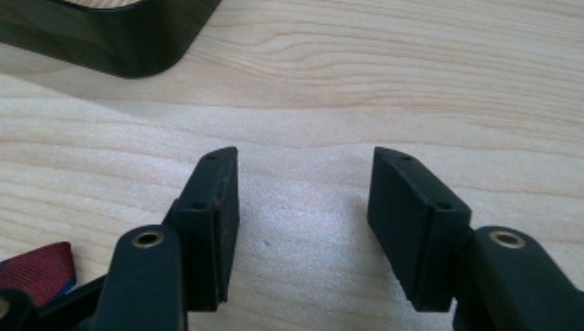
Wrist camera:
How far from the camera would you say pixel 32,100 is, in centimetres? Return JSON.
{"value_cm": 12.7}
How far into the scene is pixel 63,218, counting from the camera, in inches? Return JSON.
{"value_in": 4.2}
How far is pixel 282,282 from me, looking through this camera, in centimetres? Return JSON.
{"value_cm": 10.0}
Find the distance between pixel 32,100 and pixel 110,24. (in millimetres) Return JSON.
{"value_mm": 46}
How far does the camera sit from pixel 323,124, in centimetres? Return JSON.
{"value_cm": 12.7}
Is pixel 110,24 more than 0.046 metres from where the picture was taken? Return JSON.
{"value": true}
